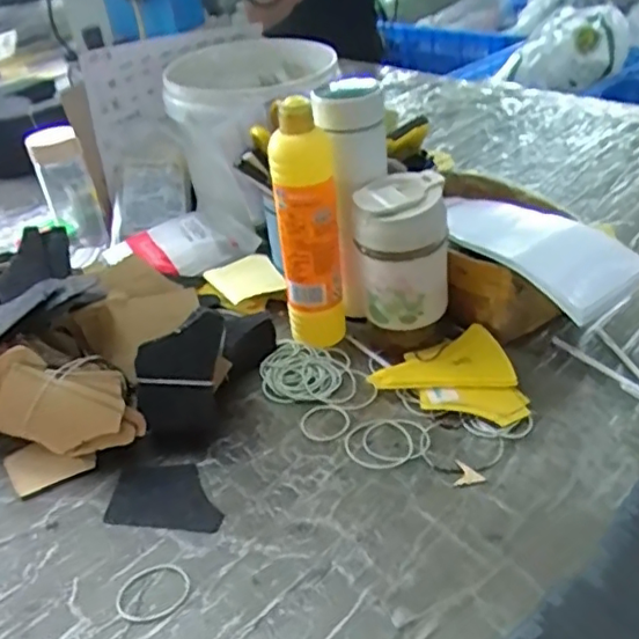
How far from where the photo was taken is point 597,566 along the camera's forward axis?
40.9cm

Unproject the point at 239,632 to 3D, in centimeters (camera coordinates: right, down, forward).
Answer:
(-5.1, 19.8, 42.5)

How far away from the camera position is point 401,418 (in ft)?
1.862

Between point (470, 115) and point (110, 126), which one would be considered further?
point (470, 115)

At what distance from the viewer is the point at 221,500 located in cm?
51.3

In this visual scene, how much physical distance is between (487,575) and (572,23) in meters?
1.605

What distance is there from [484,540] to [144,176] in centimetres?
60.0

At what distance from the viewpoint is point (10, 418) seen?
0.525m

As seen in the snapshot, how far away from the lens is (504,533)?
47.0cm

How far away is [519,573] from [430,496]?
3.29 inches

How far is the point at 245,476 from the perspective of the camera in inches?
21.01

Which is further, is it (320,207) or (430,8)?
(430,8)

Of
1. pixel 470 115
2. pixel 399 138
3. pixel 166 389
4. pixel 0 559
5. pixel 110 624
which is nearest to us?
pixel 110 624

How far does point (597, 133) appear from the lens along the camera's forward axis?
98.8 cm

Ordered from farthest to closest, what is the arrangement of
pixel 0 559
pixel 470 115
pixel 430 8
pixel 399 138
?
pixel 430 8 → pixel 470 115 → pixel 399 138 → pixel 0 559

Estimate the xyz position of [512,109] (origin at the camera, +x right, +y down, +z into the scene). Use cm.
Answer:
(31.8, -34.6, 110.7)

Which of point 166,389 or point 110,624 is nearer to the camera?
point 110,624

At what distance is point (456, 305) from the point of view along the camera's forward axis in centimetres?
63.3

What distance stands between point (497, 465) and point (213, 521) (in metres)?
0.219

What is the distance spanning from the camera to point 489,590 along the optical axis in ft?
1.432

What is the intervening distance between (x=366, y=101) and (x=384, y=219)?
10.1 centimetres

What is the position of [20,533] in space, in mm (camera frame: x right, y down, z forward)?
(-224, 160, 502)

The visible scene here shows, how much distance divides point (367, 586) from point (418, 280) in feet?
0.843
